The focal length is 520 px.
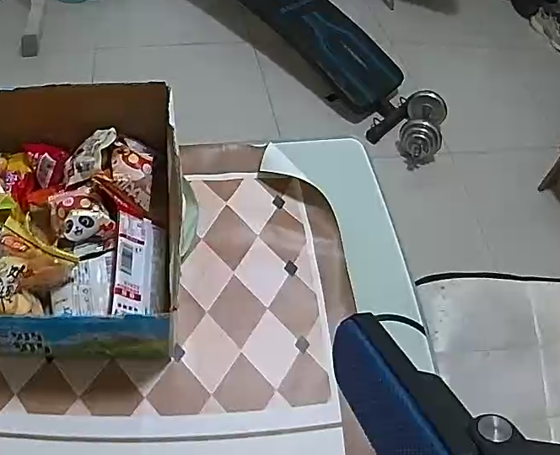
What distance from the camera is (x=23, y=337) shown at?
372 millimetres

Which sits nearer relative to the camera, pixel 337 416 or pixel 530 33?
pixel 337 416

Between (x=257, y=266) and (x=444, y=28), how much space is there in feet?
6.436

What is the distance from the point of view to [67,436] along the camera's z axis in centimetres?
39.9

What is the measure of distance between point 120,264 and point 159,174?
0.412 feet

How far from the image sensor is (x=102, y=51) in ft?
5.563

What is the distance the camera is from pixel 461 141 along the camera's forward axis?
171.4 centimetres

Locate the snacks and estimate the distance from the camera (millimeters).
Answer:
(25, 238), 427 millimeters

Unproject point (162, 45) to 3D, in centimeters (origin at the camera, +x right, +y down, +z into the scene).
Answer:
(-40.5, -65.2, 175.5)

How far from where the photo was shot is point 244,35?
1850 millimetres

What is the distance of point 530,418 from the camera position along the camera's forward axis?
776 millimetres

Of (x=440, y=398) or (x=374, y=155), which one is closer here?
(x=440, y=398)

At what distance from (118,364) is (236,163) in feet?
0.858

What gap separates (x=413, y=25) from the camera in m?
2.064

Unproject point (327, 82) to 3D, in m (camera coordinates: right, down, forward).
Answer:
(0.179, -0.490, 1.766)

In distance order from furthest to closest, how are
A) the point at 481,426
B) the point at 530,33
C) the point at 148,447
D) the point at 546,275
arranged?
the point at 530,33, the point at 546,275, the point at 148,447, the point at 481,426

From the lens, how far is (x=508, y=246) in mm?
1502

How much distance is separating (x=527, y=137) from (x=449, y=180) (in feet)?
1.585
